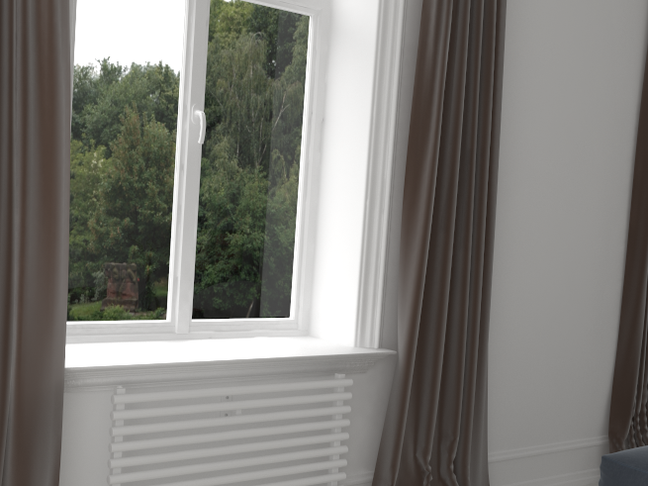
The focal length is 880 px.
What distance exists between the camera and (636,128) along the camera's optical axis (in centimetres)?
410

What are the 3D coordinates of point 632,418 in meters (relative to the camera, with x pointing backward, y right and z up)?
(-4.17, 1.46, -0.83)

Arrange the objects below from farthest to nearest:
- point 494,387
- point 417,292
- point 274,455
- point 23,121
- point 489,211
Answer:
point 494,387 → point 489,211 → point 417,292 → point 274,455 → point 23,121

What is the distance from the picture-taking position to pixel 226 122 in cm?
320

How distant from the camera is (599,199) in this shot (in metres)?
3.97

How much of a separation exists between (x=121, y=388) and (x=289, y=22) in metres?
1.56

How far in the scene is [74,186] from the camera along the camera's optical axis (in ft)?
9.43

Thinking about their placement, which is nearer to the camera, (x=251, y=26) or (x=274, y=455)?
(x=274, y=455)

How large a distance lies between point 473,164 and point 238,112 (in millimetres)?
880

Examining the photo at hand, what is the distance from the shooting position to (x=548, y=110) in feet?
12.2

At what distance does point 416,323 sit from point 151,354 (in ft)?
3.14

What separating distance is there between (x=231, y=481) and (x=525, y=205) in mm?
1721

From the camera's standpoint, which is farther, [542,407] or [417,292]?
[542,407]

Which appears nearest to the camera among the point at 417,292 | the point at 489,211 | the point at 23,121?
the point at 23,121

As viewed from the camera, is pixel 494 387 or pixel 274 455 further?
pixel 494 387

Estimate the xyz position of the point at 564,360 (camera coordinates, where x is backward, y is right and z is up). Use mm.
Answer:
(-3906, 1065, -523)

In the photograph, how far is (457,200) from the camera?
3.28 m

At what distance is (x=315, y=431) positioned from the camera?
3091 mm

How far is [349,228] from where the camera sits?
10.7ft

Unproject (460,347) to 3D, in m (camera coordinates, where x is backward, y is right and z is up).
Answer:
(-3.25, 0.50, -0.39)

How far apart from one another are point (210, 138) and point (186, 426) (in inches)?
42.2

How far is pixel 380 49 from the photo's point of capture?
3.19 m

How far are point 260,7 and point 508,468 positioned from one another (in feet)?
7.02
